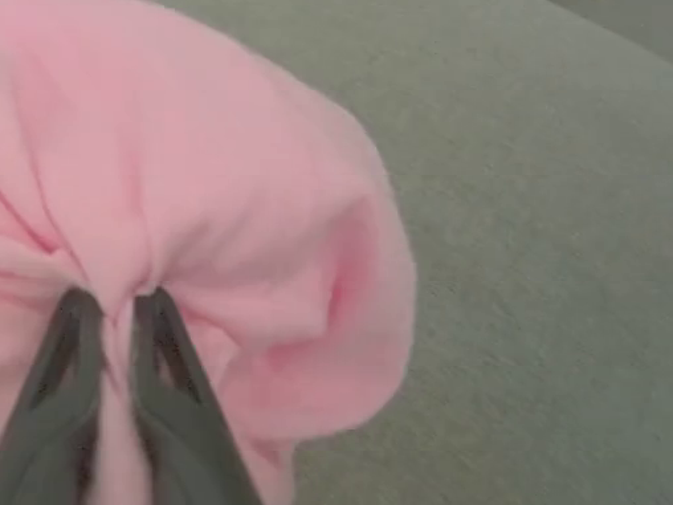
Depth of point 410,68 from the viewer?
Around 36.7 cm

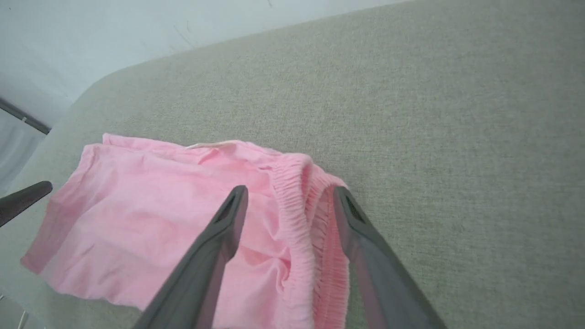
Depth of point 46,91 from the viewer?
Around 98.7 cm

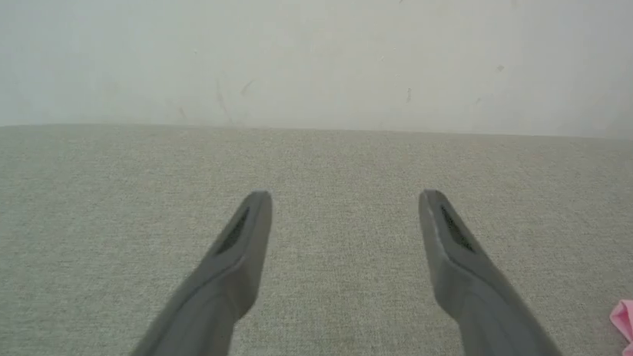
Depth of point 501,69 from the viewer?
Around 50.6 cm

